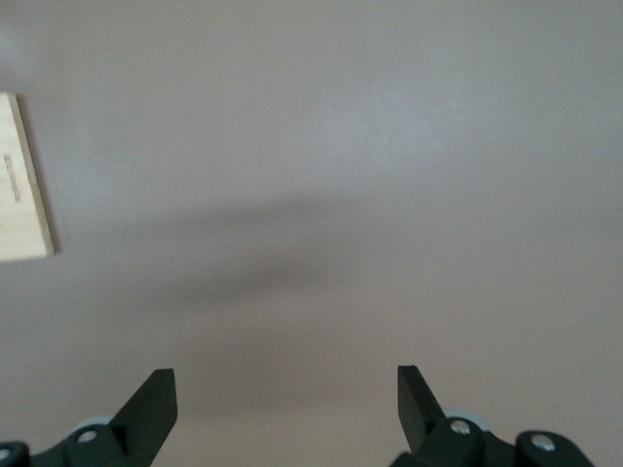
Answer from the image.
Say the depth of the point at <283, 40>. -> Close to 50.6 centimeters.
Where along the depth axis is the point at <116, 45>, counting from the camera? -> Close to 51.8 centimeters.
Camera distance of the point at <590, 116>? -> Looks like 50.5 centimeters.
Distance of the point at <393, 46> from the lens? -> I'd say 50.0 centimeters.
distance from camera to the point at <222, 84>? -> Approximately 52.1 centimeters.
